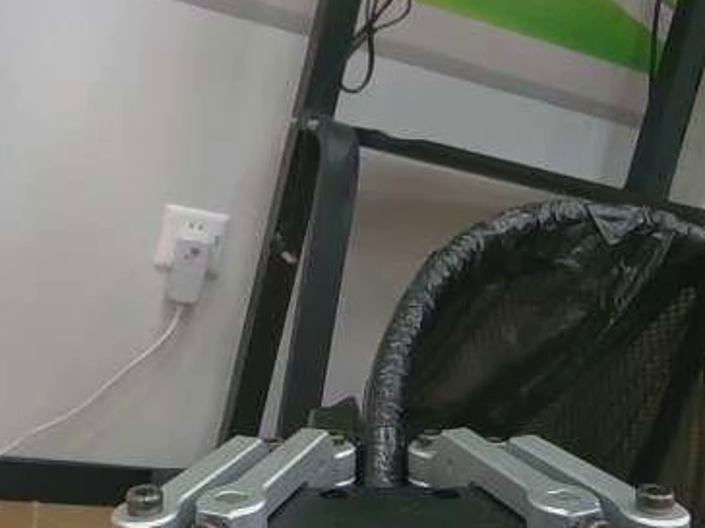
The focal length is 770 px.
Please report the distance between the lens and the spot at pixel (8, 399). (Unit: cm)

approximately 98.8 centimeters

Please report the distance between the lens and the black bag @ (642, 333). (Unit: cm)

approximately 26.7 centimeters

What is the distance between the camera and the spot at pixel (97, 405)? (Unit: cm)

approximately 102.9 centimeters

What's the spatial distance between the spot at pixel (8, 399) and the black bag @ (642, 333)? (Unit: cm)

approximately 92.0 centimeters

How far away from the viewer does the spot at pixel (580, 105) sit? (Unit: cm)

approximately 116.7 centimeters

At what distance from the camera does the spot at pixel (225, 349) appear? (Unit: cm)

approximately 106.9 centimeters

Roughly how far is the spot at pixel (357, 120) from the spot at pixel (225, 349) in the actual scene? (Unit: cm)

approximately 36.8 centimeters

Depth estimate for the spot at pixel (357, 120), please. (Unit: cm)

approximately 105.9 centimeters

